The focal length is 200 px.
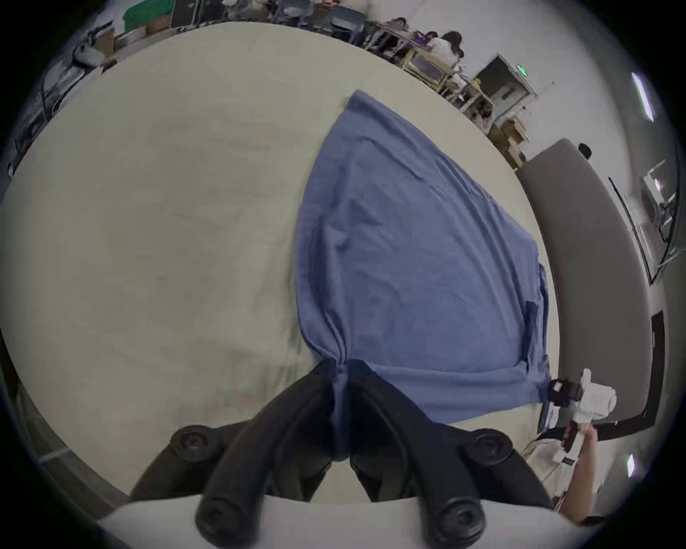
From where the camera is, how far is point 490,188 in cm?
43.7

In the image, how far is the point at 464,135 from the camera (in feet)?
1.745

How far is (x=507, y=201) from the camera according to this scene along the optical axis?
0.497 meters

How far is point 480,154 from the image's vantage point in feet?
1.751

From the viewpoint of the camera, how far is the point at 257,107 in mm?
194

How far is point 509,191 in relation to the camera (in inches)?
22.23

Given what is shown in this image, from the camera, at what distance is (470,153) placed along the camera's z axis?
46.2 cm

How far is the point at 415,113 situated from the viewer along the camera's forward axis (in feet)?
1.245
